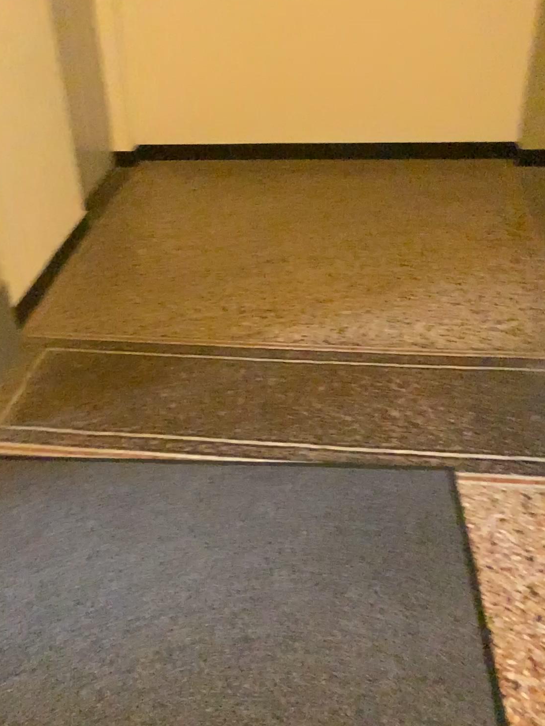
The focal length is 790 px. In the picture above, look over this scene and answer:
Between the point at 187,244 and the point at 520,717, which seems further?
the point at 187,244

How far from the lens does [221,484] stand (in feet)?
7.21

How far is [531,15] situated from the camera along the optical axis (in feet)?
13.5

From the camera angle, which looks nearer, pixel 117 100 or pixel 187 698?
pixel 187 698

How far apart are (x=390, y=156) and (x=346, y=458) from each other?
9.13 feet

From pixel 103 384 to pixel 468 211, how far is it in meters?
2.15

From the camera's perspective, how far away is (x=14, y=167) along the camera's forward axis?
3069 millimetres

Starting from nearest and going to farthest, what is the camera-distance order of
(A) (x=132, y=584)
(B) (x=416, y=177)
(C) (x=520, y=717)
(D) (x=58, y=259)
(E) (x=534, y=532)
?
(C) (x=520, y=717) < (A) (x=132, y=584) < (E) (x=534, y=532) < (D) (x=58, y=259) < (B) (x=416, y=177)

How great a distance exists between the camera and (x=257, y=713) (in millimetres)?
1580

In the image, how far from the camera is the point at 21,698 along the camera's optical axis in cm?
161

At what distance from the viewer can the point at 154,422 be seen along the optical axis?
2467 mm

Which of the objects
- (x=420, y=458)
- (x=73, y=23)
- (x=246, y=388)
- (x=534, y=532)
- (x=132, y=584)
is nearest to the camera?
(x=132, y=584)

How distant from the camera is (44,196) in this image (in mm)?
3436

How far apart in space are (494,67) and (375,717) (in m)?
3.71

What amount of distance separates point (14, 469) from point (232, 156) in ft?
9.52

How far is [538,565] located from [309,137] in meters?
3.23

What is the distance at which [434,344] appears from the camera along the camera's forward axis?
2.86m

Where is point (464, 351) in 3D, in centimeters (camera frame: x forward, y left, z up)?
(281, -68, 4)

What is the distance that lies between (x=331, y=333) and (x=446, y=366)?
1.47 ft

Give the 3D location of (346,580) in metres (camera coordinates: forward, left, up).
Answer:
(1.89, -0.18, -0.53)

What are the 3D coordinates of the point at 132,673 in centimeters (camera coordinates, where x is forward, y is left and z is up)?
(166, 30, -67)

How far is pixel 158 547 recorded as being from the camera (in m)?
1.99

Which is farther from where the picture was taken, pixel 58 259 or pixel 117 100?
pixel 117 100
